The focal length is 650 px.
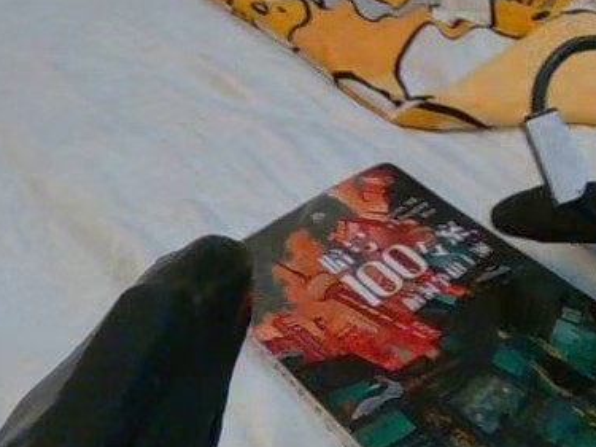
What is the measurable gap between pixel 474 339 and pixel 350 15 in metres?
0.383

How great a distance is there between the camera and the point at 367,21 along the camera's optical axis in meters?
0.589

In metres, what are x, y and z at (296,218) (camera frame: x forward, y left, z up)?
(0.379, 0.000, 0.003)

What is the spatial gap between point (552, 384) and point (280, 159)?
0.229 meters

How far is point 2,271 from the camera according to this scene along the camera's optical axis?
363 millimetres

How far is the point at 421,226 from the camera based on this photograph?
37.6cm

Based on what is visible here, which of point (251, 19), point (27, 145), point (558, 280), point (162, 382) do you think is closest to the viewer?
point (162, 382)

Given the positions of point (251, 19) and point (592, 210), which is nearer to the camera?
point (592, 210)

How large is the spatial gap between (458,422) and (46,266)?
0.753 feet

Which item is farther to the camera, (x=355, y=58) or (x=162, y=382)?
(x=355, y=58)

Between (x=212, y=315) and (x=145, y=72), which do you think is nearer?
(x=212, y=315)

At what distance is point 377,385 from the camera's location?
29.8cm

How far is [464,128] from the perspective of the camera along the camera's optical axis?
1.530 ft

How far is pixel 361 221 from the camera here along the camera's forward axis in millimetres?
379

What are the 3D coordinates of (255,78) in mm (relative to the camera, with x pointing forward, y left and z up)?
(529, 34, 117)

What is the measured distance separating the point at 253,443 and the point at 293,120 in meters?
0.263

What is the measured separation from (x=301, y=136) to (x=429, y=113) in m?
0.098

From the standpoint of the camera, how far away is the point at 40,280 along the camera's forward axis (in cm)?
35.7

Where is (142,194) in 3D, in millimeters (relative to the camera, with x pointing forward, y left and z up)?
(413, 95, 18)

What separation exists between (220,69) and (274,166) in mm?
148

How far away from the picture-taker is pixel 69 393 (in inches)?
2.62

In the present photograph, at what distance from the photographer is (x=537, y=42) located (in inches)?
20.36

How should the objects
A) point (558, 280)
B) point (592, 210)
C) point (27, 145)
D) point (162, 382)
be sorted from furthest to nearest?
point (27, 145) → point (558, 280) → point (592, 210) → point (162, 382)
